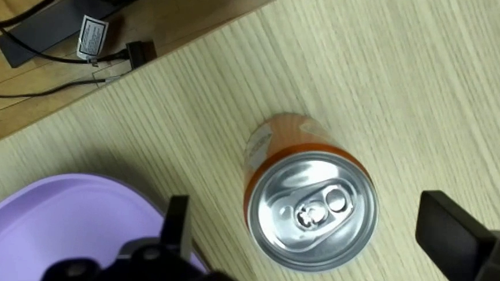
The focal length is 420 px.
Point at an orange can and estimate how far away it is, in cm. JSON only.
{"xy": [310, 190], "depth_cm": 17.3}
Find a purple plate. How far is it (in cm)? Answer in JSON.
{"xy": [76, 214], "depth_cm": 28.9}
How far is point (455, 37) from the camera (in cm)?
25.4
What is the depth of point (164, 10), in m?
0.948
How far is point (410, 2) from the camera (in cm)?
25.1
